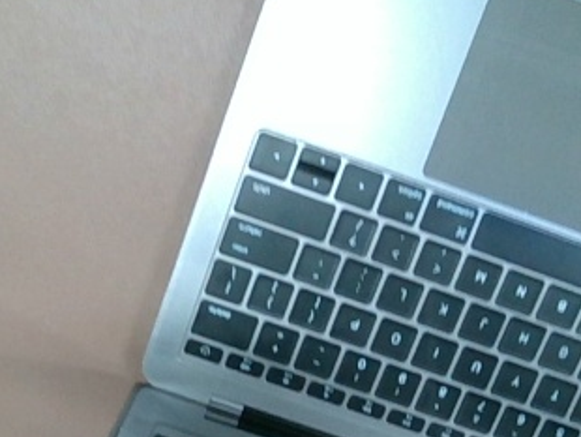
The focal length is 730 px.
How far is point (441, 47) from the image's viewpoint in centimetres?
31.3

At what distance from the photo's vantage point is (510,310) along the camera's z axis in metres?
0.321

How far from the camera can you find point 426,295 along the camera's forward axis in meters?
0.317

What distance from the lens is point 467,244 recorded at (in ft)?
1.043

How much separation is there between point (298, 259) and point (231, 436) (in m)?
0.082

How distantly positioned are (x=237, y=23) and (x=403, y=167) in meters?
0.091

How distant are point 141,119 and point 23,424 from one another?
14.5 centimetres

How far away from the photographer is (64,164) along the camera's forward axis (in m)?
0.305

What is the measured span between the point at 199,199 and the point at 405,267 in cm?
9.2

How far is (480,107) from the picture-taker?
1.036 feet

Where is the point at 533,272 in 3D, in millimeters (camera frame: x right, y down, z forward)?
(101, 24, 321)

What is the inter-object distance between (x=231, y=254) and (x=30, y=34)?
0.123m

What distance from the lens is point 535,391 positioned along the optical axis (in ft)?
1.065

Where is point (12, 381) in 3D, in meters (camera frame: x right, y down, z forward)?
(-0.124, 0.072, 0.306)

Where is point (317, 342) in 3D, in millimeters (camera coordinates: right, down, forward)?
(11, 54, 314)

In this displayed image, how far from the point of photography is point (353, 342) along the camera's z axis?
12.41 inches

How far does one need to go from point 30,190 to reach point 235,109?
9.3cm

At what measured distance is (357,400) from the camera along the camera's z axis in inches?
12.47
